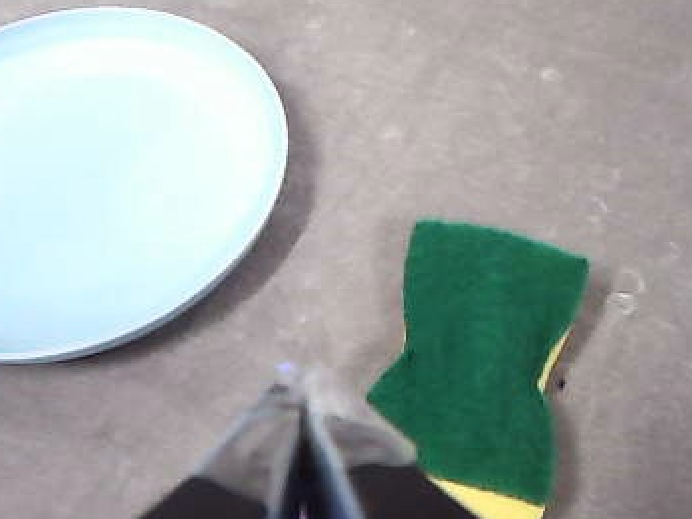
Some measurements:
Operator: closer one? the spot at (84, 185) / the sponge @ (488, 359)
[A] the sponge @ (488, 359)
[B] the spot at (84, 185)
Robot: A
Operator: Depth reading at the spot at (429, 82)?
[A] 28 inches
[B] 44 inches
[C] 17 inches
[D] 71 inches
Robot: C
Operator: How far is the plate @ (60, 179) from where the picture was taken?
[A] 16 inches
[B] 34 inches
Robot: A
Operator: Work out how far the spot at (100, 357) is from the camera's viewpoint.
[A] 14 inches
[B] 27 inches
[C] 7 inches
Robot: A
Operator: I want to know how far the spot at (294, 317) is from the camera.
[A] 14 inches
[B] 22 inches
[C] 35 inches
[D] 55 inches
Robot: A
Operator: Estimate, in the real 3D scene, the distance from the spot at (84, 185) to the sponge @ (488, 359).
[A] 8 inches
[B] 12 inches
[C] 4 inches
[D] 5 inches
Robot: A
